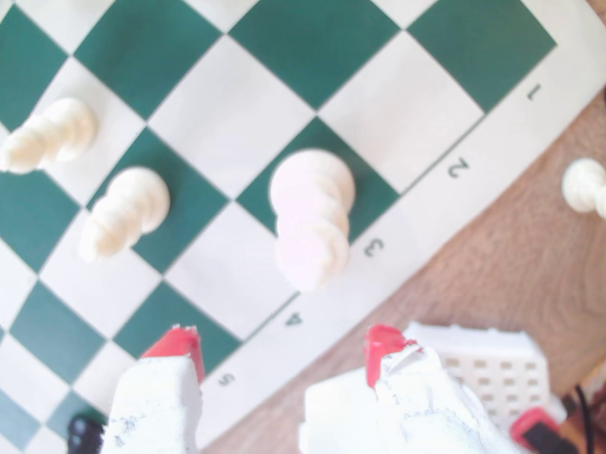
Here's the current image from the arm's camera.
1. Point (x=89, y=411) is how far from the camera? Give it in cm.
19.8cm
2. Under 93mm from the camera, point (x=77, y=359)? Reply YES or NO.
NO
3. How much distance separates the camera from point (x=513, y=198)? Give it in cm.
16.3cm
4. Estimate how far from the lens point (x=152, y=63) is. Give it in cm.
14.4cm
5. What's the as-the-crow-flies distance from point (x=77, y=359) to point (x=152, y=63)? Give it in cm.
12.1cm
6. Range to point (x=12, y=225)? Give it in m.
0.163m
